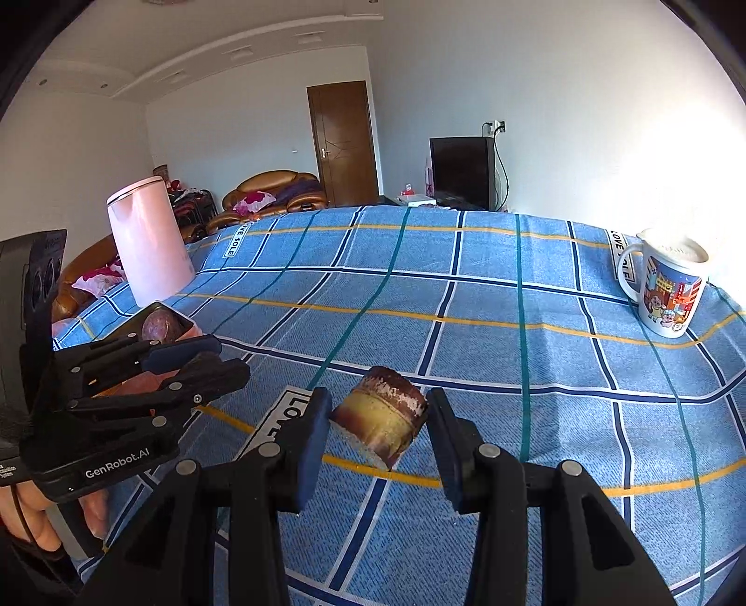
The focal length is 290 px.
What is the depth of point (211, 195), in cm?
346.5
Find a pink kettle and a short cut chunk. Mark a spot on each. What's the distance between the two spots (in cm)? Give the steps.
Pink kettle: at (149, 243), depth ≈ 35.6 cm
Short cut chunk: at (380, 417), depth ≈ 10.0 cm
Gap across the image ≈ 41.6 cm
Depth gap = 35.6 − 10.0 = 25.6 cm
Total distance = √(gap across the image² + depth gap²) = √(41.6² + 25.6²) = 48.8 cm
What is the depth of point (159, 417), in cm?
8.9
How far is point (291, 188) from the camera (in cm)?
325.5
